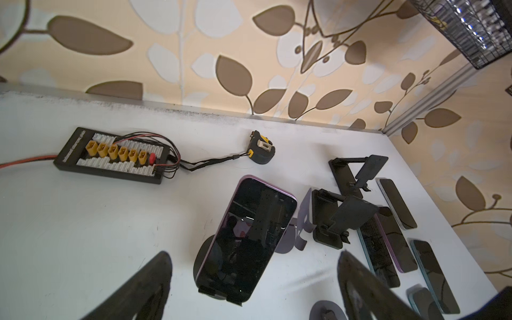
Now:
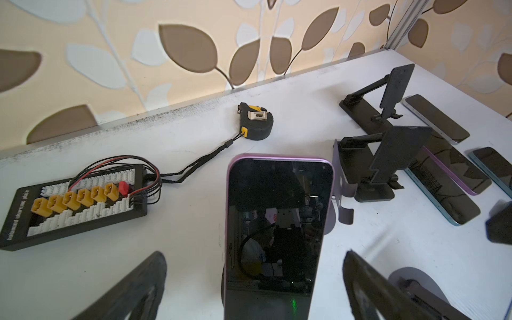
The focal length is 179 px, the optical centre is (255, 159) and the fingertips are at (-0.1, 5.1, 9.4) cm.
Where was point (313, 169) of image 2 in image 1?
[288, 202]
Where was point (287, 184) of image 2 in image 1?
[268, 207]
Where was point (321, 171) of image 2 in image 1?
[292, 206]
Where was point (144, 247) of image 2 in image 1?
[151, 207]
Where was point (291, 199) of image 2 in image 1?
[267, 219]
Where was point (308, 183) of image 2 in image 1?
[283, 212]
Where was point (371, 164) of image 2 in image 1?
[331, 216]
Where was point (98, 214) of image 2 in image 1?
[128, 169]
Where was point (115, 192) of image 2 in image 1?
[144, 159]
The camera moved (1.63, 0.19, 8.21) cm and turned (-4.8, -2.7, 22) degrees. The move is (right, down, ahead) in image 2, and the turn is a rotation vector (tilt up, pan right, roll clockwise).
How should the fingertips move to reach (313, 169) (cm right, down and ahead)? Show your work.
Same point in image 1: (288, 202)
Lens distortion: small
With the camera's turn undone = (288, 202) rotated by (4.8, 2.7, -22) degrees = (307, 170)
Shift in x = 307 - 313 = -6 px, too small to triangulate
Depth by eye ~ 11.5 cm
Right of the camera = (x - centre x) * depth / focal length = (313 - 255) * 11.5 / 179 = 3.7 cm
Down from the camera = (y - centre y) * depth / focal length = (169 - 159) * 11.5 / 179 = 0.6 cm
From the fingertips = (right, down, depth) - fingertips = (3.7, 0.6, 11.5) - (-0.1, 5.1, 9.4) = (3.8, -4.5, 2.1) cm
Between the fingers? no
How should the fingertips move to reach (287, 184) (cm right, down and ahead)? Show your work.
Same point in image 1: (268, 207)
Lens distortion: small
With the camera's turn undone = (268, 207) rotated by (4.8, 2.7, -22) degrees = (290, 182)
Shift in x = 290 - 287 = 3 px, too small to triangulate
Depth by eye ~ 11.7 cm
Right of the camera = (x - centre x) * depth / focal length = (287 - 255) * 11.7 / 179 = 2.1 cm
Down from the camera = (y - centre y) * depth / focal length = (184 - 159) * 11.7 / 179 = 1.6 cm
From the fingertips = (right, down, depth) - fingertips = (2.1, 1.6, 11.7) - (-0.1, 5.1, 9.4) = (2.2, -3.5, 2.3) cm
Between the fingers? no
